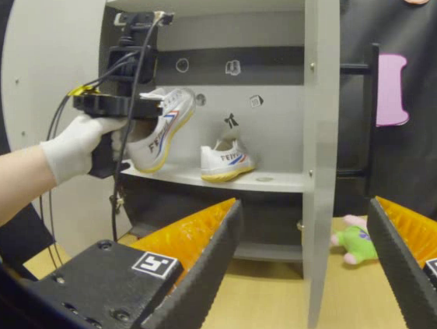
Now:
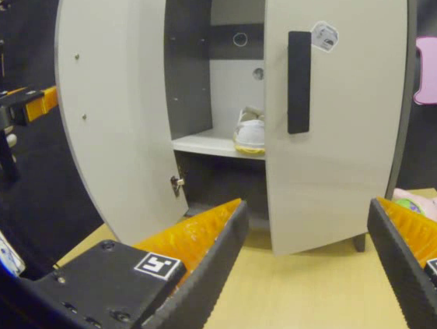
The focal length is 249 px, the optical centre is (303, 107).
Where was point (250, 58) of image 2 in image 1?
[192, 84]
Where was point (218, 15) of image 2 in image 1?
[163, 40]
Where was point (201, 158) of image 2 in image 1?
[144, 182]
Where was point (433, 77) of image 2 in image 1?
[391, 97]
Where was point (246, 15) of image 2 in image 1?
[189, 40]
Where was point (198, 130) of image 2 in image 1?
hidden
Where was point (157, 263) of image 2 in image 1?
on the gripper
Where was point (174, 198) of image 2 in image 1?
[115, 218]
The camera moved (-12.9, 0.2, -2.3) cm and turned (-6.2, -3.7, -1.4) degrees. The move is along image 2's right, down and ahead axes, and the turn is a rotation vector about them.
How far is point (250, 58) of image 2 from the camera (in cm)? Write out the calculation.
Match in image 1: (192, 84)
Lens distortion: too large to triangulate
Estimated depth: about 73.2 cm
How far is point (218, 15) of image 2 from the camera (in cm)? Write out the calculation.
Match in image 1: (163, 40)
Lens distortion: too large to triangulate
Estimated depth: about 70.0 cm
